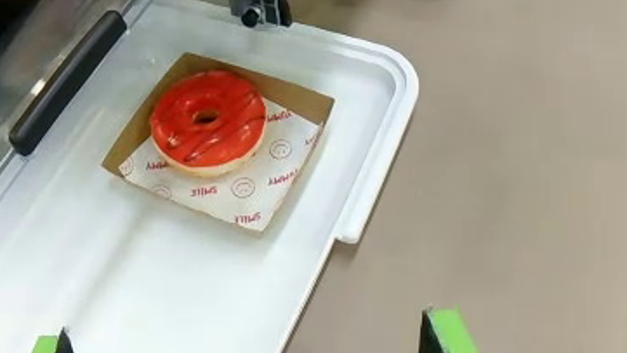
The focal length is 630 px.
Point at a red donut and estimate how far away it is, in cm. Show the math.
Location: (207, 119)
Endpoints: (159, 149), (261, 97)
Size in pixels = √((261 − 159)² + (149 − 97)²) = 114 px
Actual size ≈ 9.1 cm
Distance from the camera = focal length × actual size / size in pixels = 630 × 9.1 / 114 = 50.3 cm
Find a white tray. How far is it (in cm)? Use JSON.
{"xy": [181, 305], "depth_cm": 43.9}
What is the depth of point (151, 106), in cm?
51.5
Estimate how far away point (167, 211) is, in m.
0.485
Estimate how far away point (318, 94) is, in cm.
49.9
